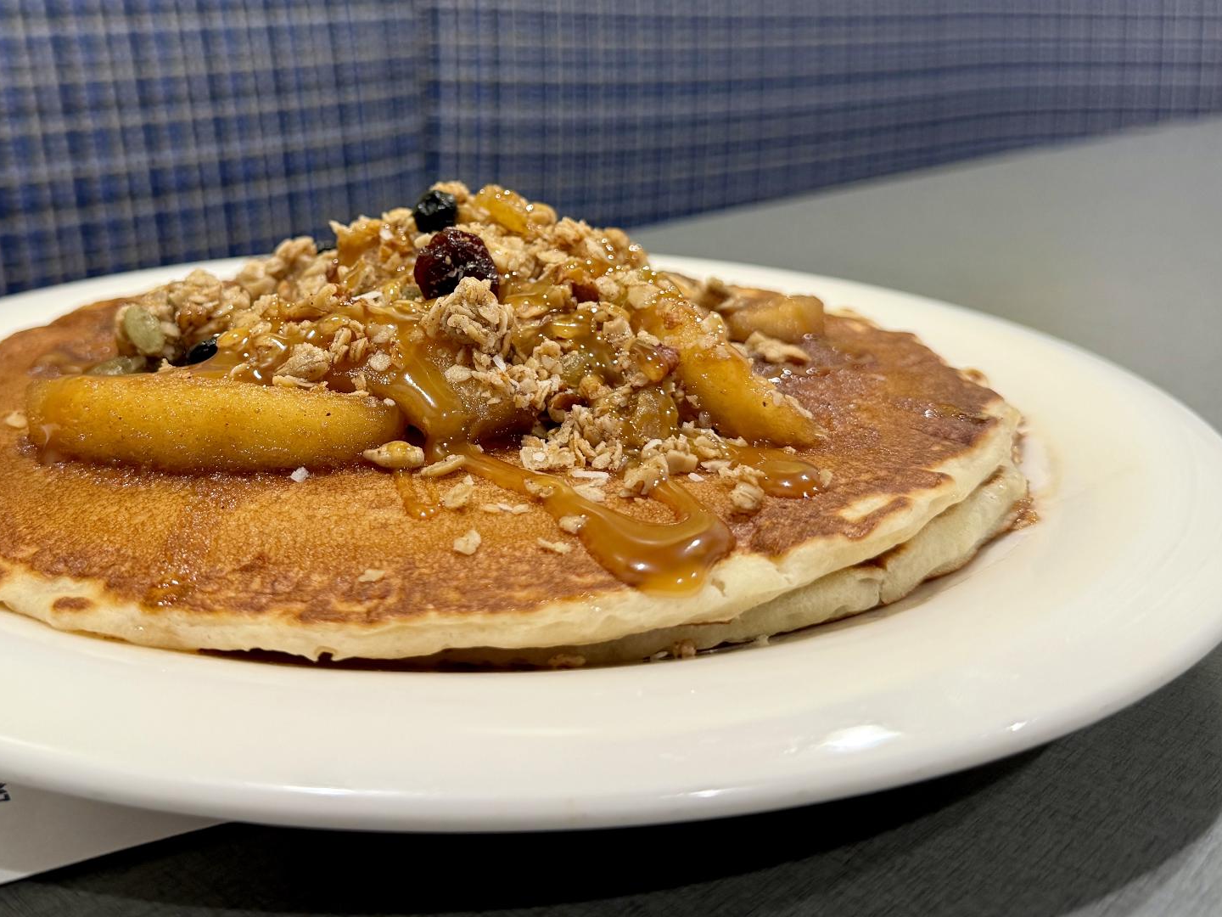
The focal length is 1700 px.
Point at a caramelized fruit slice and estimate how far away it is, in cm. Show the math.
Location: (204, 421)
Edges: (25, 412), (404, 431)
Apparent size = sqrt((404 - 25)**2 + (431 - 412)**2) = 379 px
Real size ~ 7.4 cm
Depth = focal length * real size / apparent size = 1700 * 7.4 / 379 = 33.2 cm
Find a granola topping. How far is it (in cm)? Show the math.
Location: (518, 364)
Edges: (131, 300), (811, 437)
Apparent size = sqrt((811 - 131)**2 + (437 - 300)**2) = 694 px
Real size ~ 14.1 cm
Depth = focal length * real size / apparent size = 1700 * 14.1 / 694 = 34.5 cm
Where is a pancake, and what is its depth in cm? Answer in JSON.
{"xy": [363, 522], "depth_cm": 31.2}
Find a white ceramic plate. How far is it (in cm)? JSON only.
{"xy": [485, 738], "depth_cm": 24.9}
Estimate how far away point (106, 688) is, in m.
0.262
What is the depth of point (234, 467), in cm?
33.1
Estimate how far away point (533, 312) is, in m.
0.356
